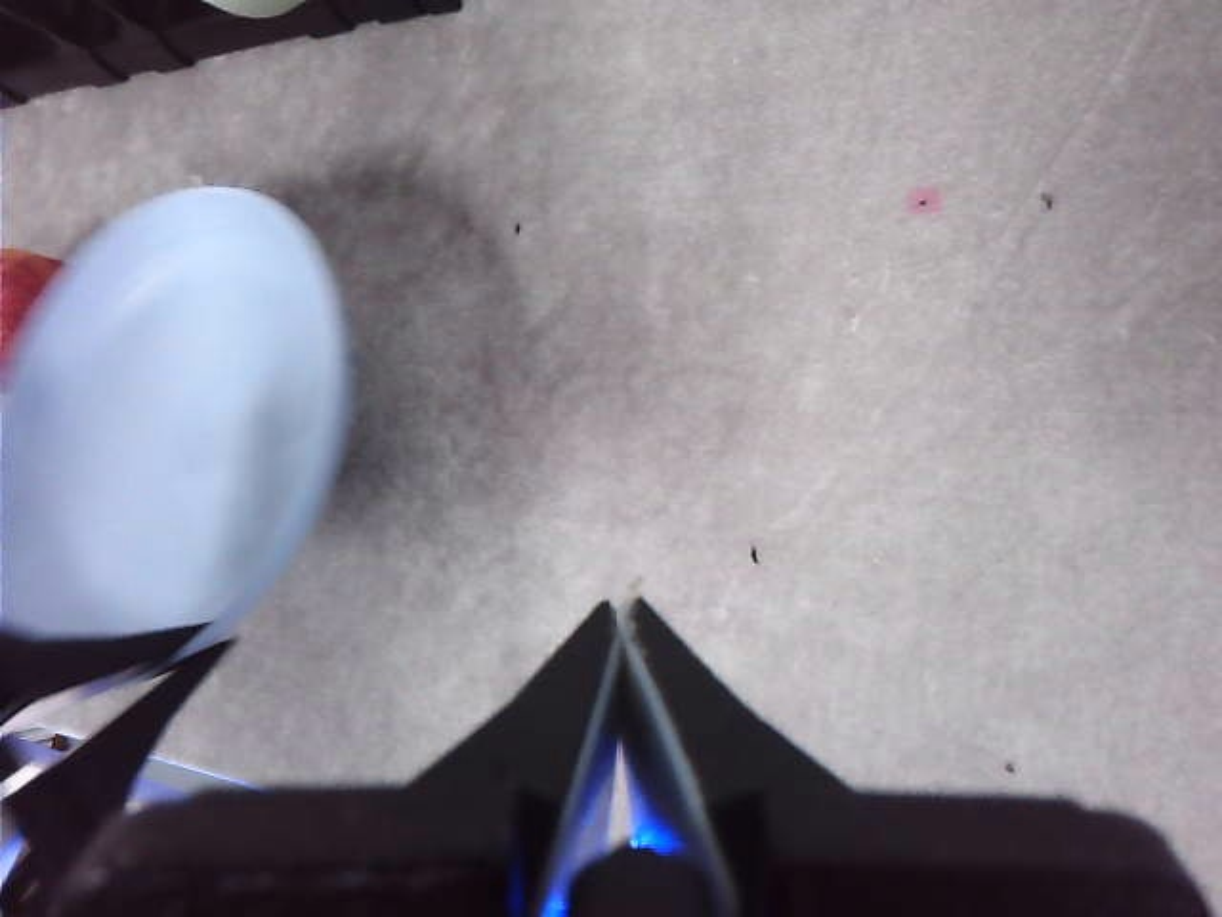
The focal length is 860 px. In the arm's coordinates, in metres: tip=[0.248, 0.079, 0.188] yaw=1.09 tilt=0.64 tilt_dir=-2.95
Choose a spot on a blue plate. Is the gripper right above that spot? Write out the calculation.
Blue plate: at (165, 411)
Going straight down, the gripper lands at: (841, 590)
Offset right in the image ≈ -0.256 m
Offset up in the image ≈ 0.065 m
Image right, in the arm's axes = (cos(yaw), sin(yaw)) = (cos(1.09), sin(1.09)) = (0.462, 0.887)
Image up, in the arm's axes = (-sin(yaw), cos(yaw)) = (-0.887, 0.462)
Move = offset right · image right + offset up · image up = -0.256 · (0.462, 0.887) + 0.065 · (-0.887, 0.462) = (-0.176, -0.197) m
New position = tip + move = (0.248, 0.079) + (-0.176, -0.197) = (0.072, -0.118) m
Length of the move = √((-0.176)² + (-0.197)²) = 0.264 m
Lined up (within 0.02 m)? 0.264 ≥ 0.02, so no
